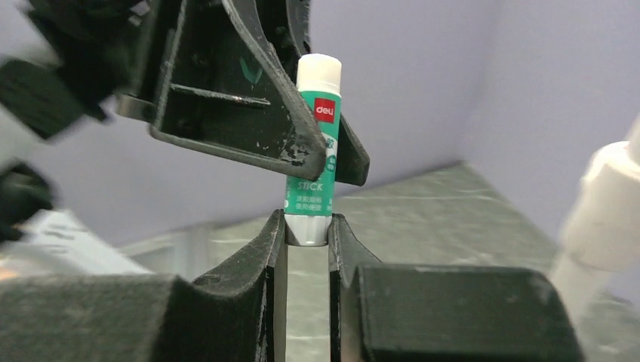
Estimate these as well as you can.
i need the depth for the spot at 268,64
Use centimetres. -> Approximately 12.4 cm.
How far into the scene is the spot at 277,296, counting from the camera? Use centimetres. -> 9.3 cm from the camera.
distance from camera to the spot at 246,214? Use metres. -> Maybe 0.822 m.
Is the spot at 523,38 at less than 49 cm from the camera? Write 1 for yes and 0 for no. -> 0
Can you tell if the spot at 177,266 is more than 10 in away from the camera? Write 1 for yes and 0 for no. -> 1
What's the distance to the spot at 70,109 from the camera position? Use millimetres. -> Looks like 224 mm.
